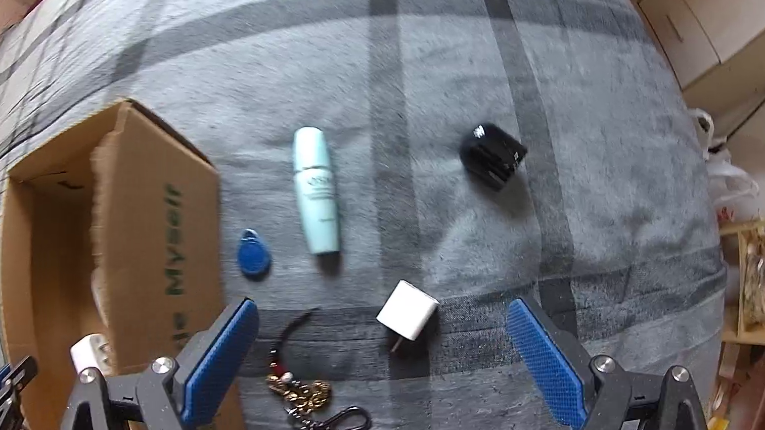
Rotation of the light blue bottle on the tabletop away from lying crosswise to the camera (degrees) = 80
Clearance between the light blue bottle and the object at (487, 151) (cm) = 8.6
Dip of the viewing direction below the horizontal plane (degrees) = 80
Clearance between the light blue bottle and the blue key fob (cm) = 3.2
